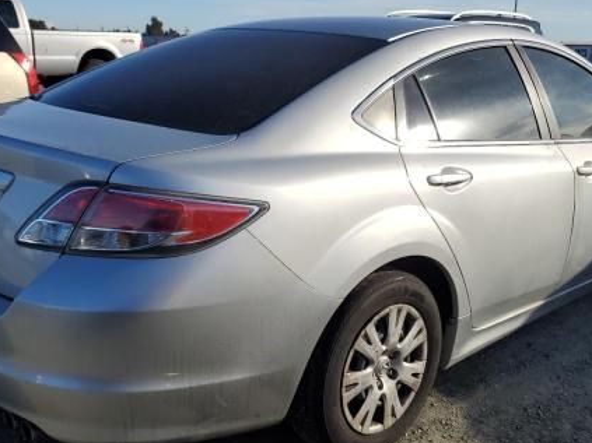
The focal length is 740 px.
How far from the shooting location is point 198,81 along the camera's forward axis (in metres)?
2.89

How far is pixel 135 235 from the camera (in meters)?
2.07

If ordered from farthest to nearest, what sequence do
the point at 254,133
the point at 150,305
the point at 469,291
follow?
1. the point at 469,291
2. the point at 254,133
3. the point at 150,305

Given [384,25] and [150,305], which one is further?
[384,25]

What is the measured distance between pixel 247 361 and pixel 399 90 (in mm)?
1204

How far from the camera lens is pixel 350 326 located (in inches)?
97.5

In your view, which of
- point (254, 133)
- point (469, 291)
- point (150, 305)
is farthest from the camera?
point (469, 291)

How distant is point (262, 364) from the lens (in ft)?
7.47

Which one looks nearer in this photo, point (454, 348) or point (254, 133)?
point (254, 133)

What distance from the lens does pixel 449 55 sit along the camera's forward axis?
10.1 feet

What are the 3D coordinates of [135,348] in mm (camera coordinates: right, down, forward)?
(-449, 356, 2068)

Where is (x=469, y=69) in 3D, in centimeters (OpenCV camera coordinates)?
(73, -64, 315)

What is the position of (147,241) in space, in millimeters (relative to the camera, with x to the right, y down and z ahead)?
(-413, 55, 2071)

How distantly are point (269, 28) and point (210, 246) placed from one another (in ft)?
5.33

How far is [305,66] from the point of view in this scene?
2.85 metres

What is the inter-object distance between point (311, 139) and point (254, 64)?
64cm

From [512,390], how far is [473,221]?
950mm

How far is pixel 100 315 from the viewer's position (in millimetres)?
2026

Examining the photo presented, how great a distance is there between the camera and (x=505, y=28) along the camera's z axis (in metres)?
3.52

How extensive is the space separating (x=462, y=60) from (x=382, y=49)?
0.44 meters

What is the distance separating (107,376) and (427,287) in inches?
51.9

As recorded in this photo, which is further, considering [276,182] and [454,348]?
[454,348]

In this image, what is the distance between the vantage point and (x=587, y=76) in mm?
3910
